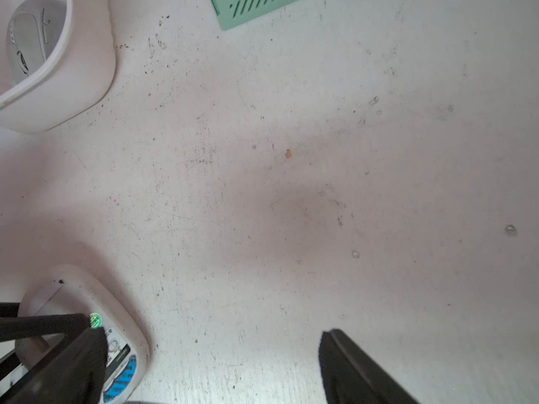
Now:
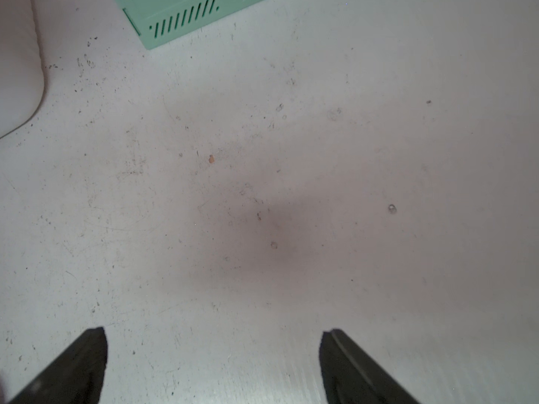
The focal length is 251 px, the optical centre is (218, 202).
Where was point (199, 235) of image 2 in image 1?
[270, 234]
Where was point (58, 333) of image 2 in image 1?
[124, 310]
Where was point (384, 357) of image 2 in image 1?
[483, 397]
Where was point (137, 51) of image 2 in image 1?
[211, 32]
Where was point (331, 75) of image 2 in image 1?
[443, 64]
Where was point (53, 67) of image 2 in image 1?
[124, 47]
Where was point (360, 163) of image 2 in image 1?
[471, 173]
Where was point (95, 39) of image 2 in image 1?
[167, 17]
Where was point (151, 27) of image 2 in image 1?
[231, 5]
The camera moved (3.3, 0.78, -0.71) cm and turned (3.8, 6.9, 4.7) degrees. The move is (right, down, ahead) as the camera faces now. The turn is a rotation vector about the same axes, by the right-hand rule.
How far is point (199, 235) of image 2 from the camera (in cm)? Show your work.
Match in image 1: (270, 234)
Lens distortion: small
With the camera's turn undone = (270, 234) rotated by (-3.8, -6.9, -4.7) degrees = (243, 247)
Shift in x = 243 - 199 = 44 px
Pixels from centre = 243 - 218 = 25 px
Depth = (focal length * move right - pixels from centre * move ahead) / shift = (251 * 3.3 - 25 * (-0.71)) / 44 = (828.3 - (-17.75)) / 44 = 846.05 / 44 = 19.2 cm
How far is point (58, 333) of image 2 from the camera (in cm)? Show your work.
Match in image 1: (124, 310)
Lens distortion: small, but non-square pixels can throw off triangulation
Estimated depth: about 20.5 cm
